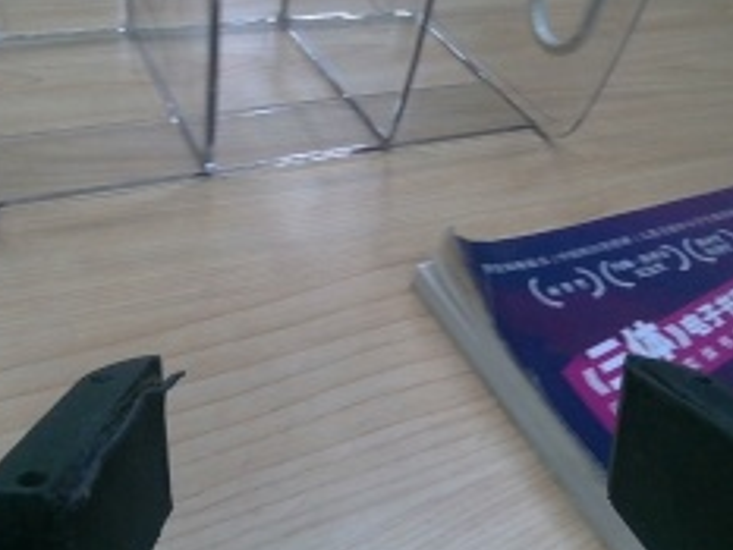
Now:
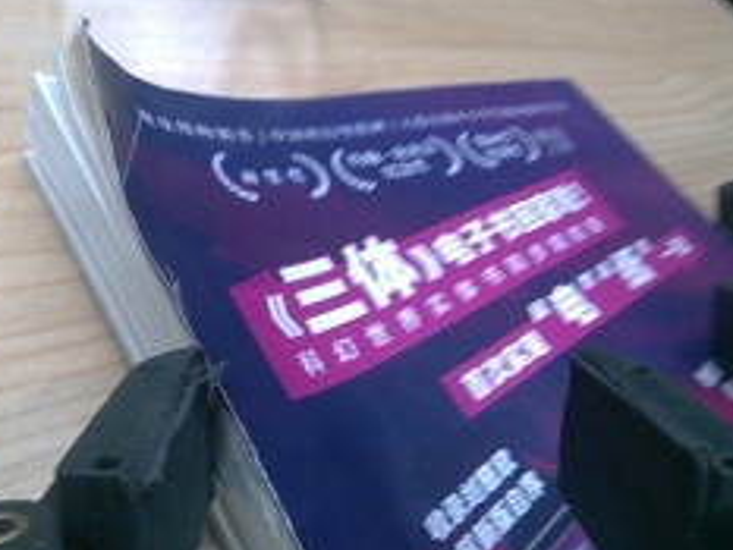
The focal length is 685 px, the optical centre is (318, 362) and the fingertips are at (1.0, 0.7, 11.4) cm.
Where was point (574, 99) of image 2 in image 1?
out of view
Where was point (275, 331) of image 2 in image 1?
[592, 392]
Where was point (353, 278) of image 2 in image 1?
[633, 350]
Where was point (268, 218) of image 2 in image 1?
[572, 317]
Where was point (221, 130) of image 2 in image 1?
[529, 261]
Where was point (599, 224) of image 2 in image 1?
out of view
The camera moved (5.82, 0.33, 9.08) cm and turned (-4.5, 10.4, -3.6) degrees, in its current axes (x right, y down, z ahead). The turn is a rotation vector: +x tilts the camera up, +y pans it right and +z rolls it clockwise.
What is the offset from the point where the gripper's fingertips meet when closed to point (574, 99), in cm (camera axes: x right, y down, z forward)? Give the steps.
Same point in image 1: out of view, so can't triangulate
Estimated depth ~ 23.1 cm
Right of the camera = (x - centre x) * depth / focal length = (574 - 318) * 23.1 / 685 = 8.6 cm
Down from the camera = (y - centre y) * depth / focal length = (99 - 362) * 23.1 / 685 = -8.9 cm
From the fingertips = (right, down, depth) - fingertips = (8.6, -8.9, 23.1) - (1.0, 0.7, 11.4) = (7.6, -9.6, 11.7) cm
If I closed now, would that point be between the fingertips? no
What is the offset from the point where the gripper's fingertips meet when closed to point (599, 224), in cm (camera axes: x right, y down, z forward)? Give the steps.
Same point in image 1: out of view, so can't triangulate
Estimated depth ~ 18.9 cm
Right of the camera = (x - centre x) * depth / focal length = (599 - 318) * 18.9 / 685 = 7.8 cm
Down from the camera = (y - centre y) * depth / focal length = (224 - 362) * 18.9 / 685 = -3.8 cm
From the fingertips = (right, down, depth) - fingertips = (7.8, -3.8, 18.9) - (1.0, 0.7, 11.4) = (6.8, -4.5, 7.5) cm
If I closed now, would that point be between the fingertips? no
